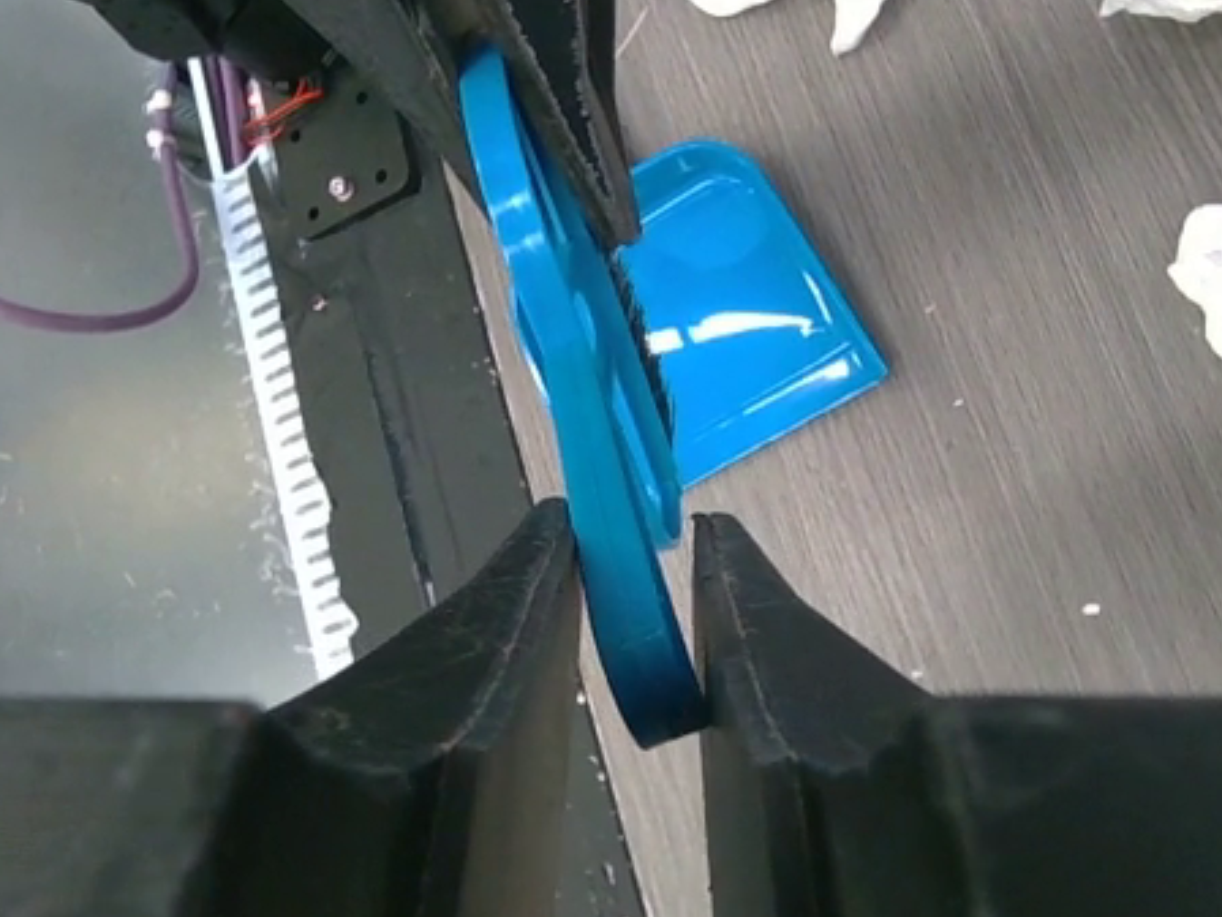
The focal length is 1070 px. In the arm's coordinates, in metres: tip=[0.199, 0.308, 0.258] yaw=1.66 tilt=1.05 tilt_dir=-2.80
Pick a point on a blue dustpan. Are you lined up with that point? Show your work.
Blue dustpan: at (755, 341)
Going straight down, the gripper lands at: (634, 524)
Gap right in the picture: about -0.059 m, after correcting for the viewing angle (in raw pixels, the point is right of the landing spot)
Gap up in the picture: about 0.068 m
Picture right, in the arm's axes = (cos(yaw), sin(yaw)) = (cos(1.66), sin(1.66)) = (-0.089, 0.996)
Picture up, in the arm's axes = (-sin(yaw), cos(yaw)) = (-0.996, -0.089)
Move = gap right * picture right + gap up * picture up = -0.059 * (-0.089, 0.996) + 0.068 * (-0.996, -0.089) = (-0.062, -0.065) m
Goal = tip + move = (0.199, 0.308) + (-0.062, -0.065) = (0.137, 0.243) m
Distance to move = sqrt((-0.062)^2 + (-0.065)^2) = 0.090 m
Lined up (within 0.02 m)? 0.090 >= 0.02, so no
